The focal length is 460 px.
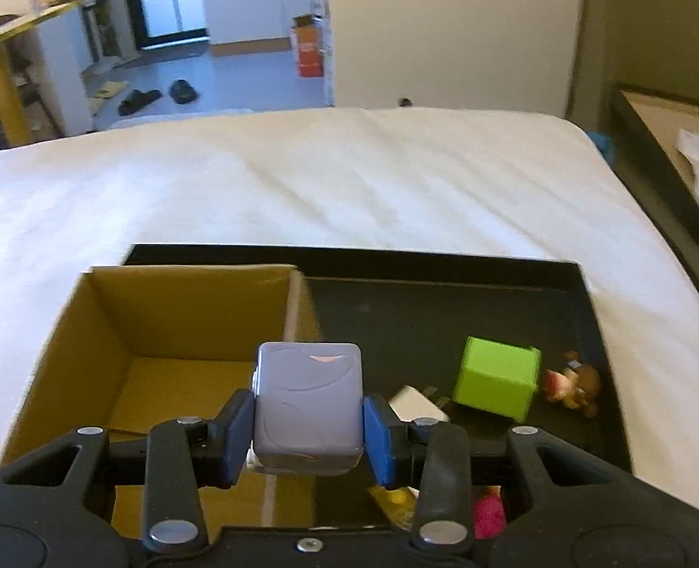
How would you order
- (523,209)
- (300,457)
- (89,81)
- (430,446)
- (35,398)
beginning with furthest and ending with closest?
(89,81), (523,209), (35,398), (300,457), (430,446)

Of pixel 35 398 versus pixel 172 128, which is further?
pixel 172 128

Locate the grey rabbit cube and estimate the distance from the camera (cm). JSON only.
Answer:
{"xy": [308, 413], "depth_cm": 12.5}

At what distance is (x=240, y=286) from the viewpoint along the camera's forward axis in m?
0.28

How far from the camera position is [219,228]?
478mm

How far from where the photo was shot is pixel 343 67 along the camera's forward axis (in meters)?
1.49

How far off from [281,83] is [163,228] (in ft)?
5.99

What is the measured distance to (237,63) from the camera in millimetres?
2360

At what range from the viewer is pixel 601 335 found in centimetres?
31.6

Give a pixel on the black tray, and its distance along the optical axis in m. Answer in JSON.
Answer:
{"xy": [420, 315], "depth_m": 0.373}

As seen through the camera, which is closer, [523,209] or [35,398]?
[35,398]

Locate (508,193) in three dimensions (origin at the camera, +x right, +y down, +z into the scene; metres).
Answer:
(0.191, -0.107, 0.518)

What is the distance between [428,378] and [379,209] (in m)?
0.23

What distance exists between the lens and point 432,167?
0.56 m

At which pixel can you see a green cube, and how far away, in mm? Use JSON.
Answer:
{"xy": [498, 385], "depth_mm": 280}

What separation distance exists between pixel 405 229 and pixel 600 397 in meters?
0.26

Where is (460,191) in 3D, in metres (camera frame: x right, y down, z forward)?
(0.131, -0.108, 0.521)

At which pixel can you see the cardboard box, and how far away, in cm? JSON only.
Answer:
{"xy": [174, 327], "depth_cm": 31.1}

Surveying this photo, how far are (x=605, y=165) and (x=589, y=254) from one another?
0.708 ft

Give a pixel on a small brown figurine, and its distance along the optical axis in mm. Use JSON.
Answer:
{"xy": [574, 385], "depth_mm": 297}

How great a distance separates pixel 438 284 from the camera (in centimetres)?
39.5

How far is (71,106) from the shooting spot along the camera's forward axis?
1.56m
